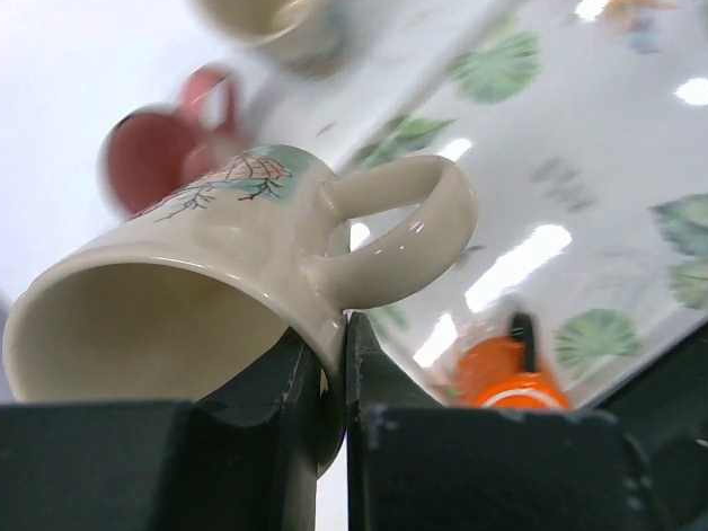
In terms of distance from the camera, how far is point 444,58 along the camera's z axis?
1.259 ft

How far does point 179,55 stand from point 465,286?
35.1 centimetres

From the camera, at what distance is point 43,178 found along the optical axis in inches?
18.46

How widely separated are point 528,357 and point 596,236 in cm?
12.5

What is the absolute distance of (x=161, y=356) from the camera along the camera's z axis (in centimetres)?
15.8

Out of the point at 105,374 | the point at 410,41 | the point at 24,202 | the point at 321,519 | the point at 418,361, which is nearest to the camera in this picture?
the point at 321,519

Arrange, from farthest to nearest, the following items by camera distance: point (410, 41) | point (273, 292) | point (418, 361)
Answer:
point (418, 361) > point (410, 41) > point (273, 292)

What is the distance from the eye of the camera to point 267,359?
99 mm

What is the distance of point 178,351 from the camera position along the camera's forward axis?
0.534 feet

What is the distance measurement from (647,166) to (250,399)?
40.6 cm

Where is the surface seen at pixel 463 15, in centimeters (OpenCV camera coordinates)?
(9.4, -21.4, 37.9)

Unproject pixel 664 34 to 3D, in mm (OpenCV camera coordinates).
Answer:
(247, -184, 353)

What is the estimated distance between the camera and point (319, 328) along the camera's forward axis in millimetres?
108

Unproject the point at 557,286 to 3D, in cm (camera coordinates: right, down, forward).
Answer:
(18.2, 1.9, 39.6)

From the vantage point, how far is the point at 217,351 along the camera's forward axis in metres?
0.168

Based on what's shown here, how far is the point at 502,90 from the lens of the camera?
1.244 feet

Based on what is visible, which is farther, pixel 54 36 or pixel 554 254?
pixel 54 36

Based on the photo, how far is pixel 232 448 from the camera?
41 millimetres

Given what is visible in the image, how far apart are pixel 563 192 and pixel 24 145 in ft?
1.785

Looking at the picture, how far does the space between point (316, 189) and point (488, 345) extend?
0.952 feet

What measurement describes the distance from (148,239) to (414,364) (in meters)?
0.361

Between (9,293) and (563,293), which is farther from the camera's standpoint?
(9,293)
